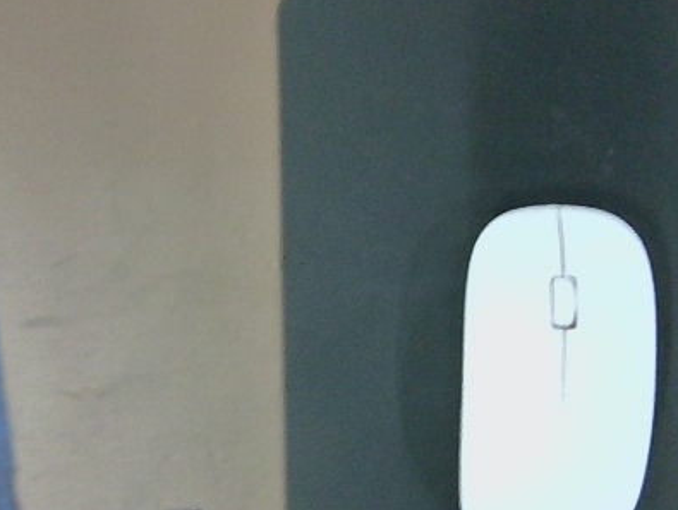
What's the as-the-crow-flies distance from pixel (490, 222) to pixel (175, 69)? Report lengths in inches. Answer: 4.1 inches
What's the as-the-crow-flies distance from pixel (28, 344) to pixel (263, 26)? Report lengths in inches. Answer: 4.8 inches
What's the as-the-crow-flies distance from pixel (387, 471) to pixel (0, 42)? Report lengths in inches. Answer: 6.9 inches
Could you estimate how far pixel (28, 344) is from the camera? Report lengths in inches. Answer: 9.9 inches
